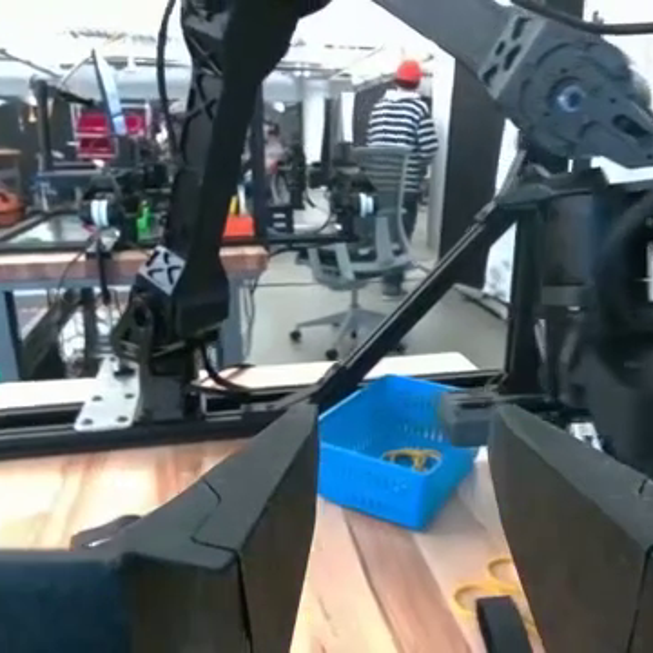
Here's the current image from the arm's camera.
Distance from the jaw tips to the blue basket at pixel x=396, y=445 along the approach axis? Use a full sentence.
In the pointing direction, the distance still to close between the jaws and the blue basket at pixel x=396, y=445 is 38.4 centimetres.
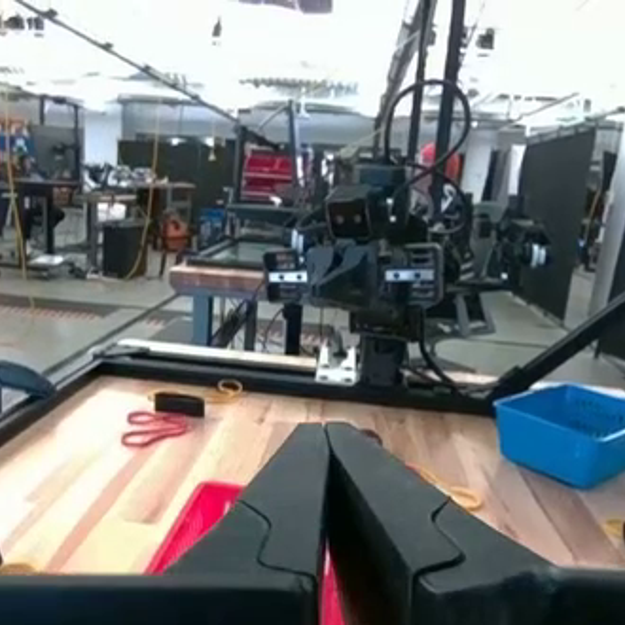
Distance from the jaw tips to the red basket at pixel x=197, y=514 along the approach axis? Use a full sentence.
In the pointing direction, the distance still to close between the jaws and the red basket at pixel x=197, y=514 is 23.9 centimetres.
